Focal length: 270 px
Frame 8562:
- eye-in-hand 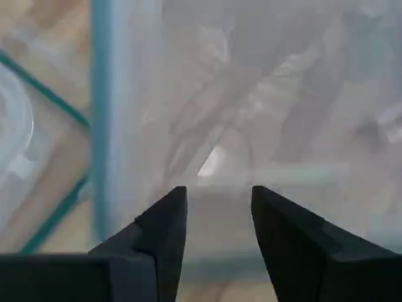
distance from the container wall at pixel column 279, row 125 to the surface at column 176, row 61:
92 millimetres
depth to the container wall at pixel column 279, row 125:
200 millimetres
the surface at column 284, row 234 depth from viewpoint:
77 millimetres
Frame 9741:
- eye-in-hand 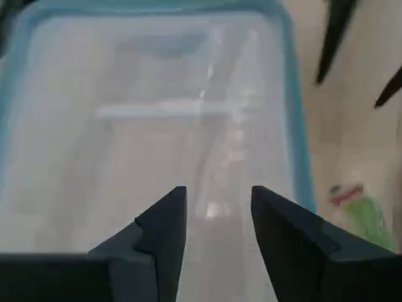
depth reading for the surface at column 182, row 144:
217 millimetres
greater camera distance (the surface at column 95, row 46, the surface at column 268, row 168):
The surface at column 95, row 46
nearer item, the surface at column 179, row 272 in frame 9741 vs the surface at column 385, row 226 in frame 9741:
The surface at column 179, row 272 in frame 9741
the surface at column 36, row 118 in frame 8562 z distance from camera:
192 millimetres
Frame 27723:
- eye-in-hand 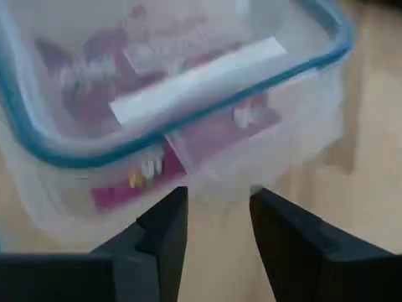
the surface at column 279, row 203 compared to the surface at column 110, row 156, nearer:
The surface at column 279, row 203
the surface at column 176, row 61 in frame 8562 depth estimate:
206 millimetres
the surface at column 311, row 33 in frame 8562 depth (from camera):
217 millimetres
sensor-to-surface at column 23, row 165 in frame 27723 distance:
156 millimetres
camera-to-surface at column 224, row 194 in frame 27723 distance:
172 millimetres
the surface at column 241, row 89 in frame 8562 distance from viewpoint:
204 millimetres
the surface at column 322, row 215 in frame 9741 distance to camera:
203 millimetres
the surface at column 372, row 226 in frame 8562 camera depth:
186 millimetres
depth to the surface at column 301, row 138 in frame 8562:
198 millimetres
